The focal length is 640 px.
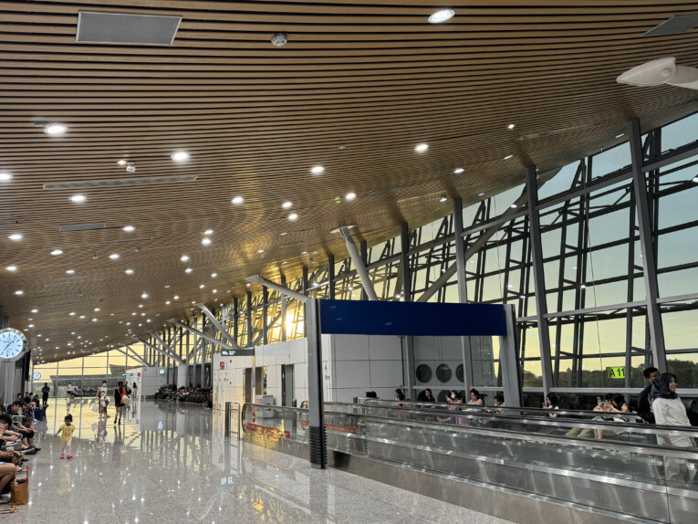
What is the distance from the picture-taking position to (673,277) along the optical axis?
11.4m

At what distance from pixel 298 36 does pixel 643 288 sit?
354 inches

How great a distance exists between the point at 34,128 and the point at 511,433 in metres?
6.09

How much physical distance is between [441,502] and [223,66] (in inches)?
220

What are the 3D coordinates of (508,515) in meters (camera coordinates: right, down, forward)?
(1.67, 2.66, 6.88)

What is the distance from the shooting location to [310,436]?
36.4 feet

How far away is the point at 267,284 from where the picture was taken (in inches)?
870

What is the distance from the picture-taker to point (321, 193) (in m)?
12.1

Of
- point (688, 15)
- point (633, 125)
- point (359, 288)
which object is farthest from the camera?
point (359, 288)

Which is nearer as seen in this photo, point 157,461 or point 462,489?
point 462,489

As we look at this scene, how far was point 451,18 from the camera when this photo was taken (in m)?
5.46

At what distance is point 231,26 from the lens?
5.06 meters

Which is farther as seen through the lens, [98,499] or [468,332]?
[468,332]

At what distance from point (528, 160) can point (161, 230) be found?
7720 mm

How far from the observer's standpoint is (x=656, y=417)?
7.25 meters

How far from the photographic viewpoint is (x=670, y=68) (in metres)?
5.90

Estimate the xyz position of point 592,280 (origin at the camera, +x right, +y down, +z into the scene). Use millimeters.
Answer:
(4821, 369, 13031)

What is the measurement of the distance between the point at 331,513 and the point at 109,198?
6040 millimetres

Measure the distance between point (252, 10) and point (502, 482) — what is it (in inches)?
218

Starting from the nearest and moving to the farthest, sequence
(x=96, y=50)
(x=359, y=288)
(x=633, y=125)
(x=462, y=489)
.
(x=96, y=50)
(x=462, y=489)
(x=633, y=125)
(x=359, y=288)

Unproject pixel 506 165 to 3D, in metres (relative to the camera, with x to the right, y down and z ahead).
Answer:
(3.22, -1.97, 13.33)

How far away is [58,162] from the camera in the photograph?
7.97 m
